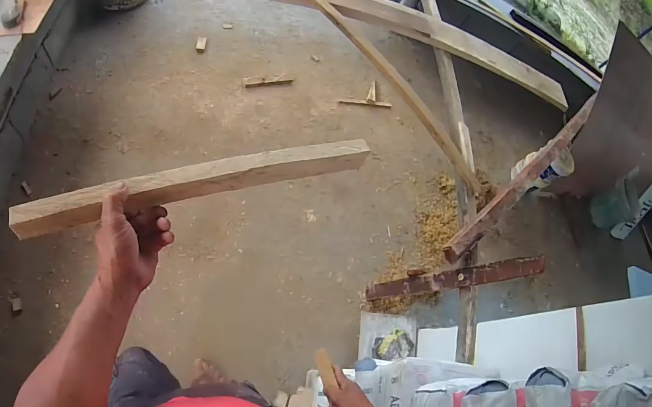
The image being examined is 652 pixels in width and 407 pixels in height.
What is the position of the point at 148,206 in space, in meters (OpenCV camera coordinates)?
(-0.211, 0.000, 0.419)

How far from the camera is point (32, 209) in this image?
1.081ft

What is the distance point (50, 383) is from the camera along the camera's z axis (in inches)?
9.99

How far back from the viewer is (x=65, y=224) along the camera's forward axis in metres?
0.356

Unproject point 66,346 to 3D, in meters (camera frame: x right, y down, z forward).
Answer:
(-0.252, 0.137, 0.288)

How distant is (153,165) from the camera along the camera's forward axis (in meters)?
1.400

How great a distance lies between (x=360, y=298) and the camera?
1.453 meters

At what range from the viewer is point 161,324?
46.55 inches

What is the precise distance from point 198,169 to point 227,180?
3.9 centimetres

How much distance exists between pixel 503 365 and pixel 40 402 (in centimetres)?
110.4

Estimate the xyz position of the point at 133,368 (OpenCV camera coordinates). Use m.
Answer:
(-0.367, 0.321, 0.616)

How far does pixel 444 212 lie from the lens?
68.76 inches

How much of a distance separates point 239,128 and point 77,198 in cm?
125.3

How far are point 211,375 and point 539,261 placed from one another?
43.16 inches

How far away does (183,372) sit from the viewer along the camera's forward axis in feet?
3.767

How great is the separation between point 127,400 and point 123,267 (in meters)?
0.322

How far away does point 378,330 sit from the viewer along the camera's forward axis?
132.3cm
